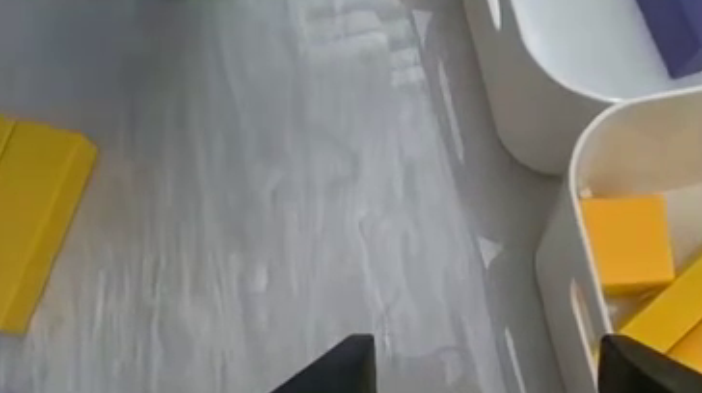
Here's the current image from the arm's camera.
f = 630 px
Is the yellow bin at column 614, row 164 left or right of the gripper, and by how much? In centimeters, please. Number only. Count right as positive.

5.3

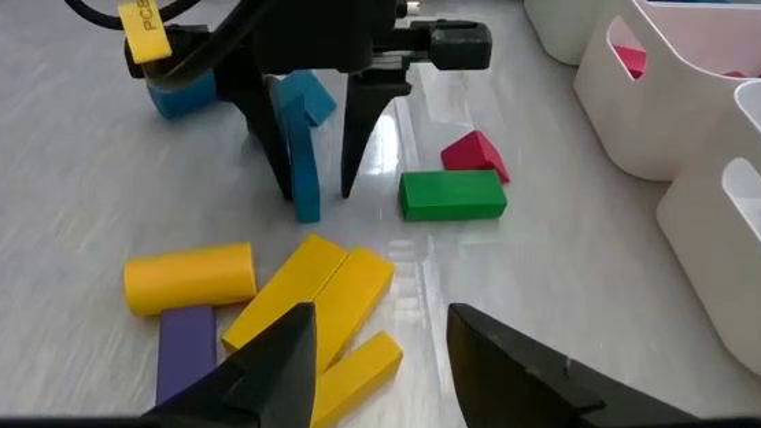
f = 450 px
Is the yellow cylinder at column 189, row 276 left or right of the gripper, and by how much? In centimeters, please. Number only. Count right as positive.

-8.2

